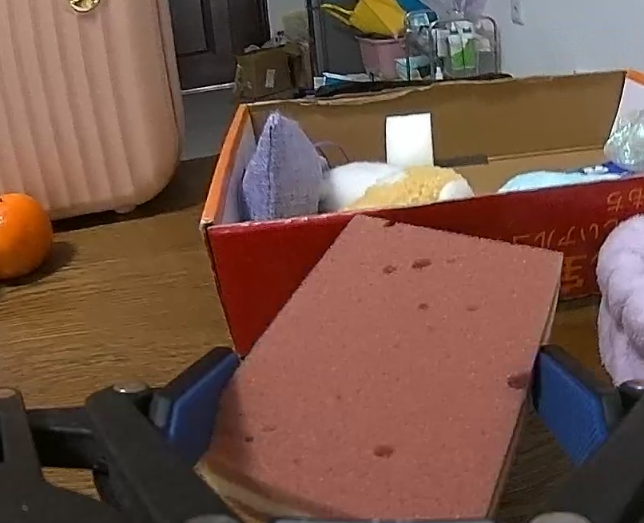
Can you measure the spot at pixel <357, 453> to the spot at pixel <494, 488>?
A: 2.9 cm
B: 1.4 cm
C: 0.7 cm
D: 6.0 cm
A: 2.9 cm

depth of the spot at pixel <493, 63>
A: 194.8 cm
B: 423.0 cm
A: 194.8 cm

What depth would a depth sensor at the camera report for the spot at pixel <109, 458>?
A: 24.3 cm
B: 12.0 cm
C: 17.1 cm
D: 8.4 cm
D: 8.4 cm

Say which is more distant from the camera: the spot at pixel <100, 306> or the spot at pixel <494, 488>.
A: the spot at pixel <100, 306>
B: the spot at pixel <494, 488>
A: the spot at pixel <100, 306>

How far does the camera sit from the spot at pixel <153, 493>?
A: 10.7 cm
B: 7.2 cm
B: 7.2 cm

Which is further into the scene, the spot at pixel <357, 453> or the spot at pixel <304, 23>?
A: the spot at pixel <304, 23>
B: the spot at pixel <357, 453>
A: the spot at pixel <304, 23>

